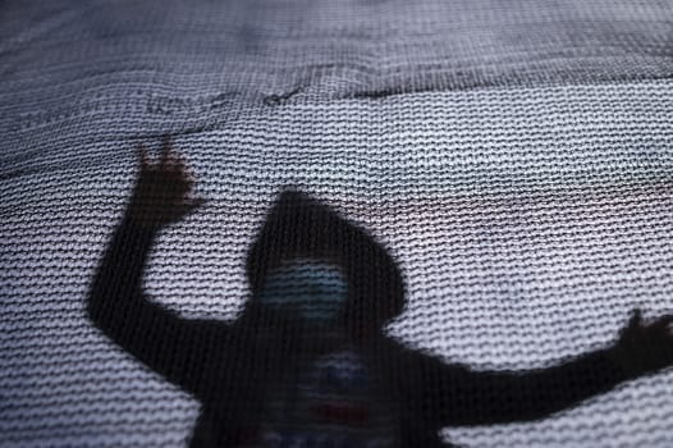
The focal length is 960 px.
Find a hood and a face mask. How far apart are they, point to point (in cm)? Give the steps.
Hood: pixel (334, 247), depth ~ 170.1 cm
Face mask: pixel (306, 289), depth ~ 164.4 cm
Offset across the image ~ 8.6 cm
Depth offset = 170.1 - 164.4 = 5.7 cm
Straight-line distance = sqrt(offset across the image**2 + depth offset**2) = sqrt(8.6**2 + 5.7**2) = 10.3 cm
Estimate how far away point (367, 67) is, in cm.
207.6
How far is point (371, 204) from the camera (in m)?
1.758
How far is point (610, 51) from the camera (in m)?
2.050
